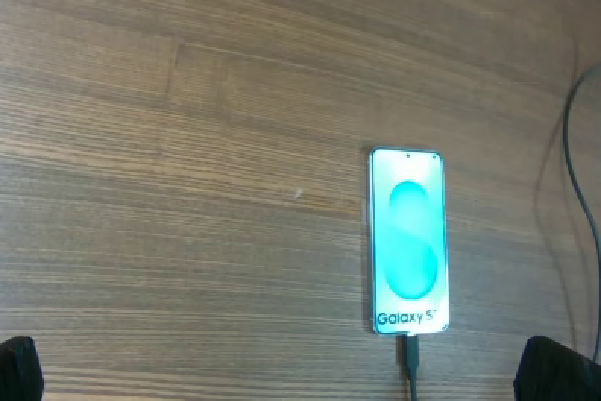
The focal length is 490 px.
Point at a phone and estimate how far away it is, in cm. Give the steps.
Location: (409, 227)
Edges: (406, 150), (411, 333)
Span in the image = sqrt((411 - 406)^2 + (333 - 150)^2) = 183 px
True span ≈ 14.5 cm
Distance = focal length * true span / span in the image = 490 * 14.5 / 183 = 38.8 cm
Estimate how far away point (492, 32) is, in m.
0.465
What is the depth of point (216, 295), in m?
0.337
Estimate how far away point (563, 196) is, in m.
0.476
